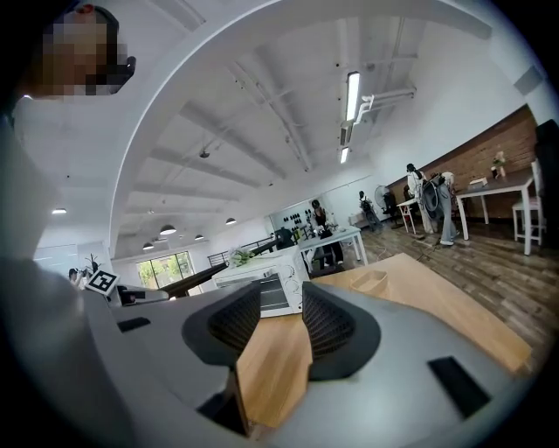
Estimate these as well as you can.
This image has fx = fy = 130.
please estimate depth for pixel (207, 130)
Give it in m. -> I'd say 2.24 m.
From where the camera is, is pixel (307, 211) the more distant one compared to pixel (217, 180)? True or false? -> true
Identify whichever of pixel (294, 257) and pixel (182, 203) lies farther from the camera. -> The more distant is pixel (182, 203).
